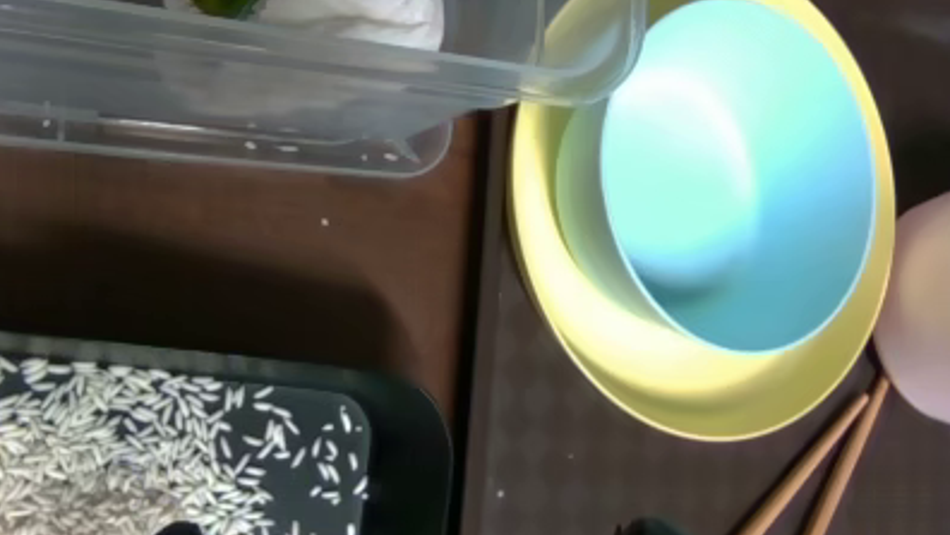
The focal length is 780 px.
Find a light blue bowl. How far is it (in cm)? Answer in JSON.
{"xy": [732, 159], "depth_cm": 31.4}
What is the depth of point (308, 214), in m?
0.25
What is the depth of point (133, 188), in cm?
23.0
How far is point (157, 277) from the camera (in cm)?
23.1
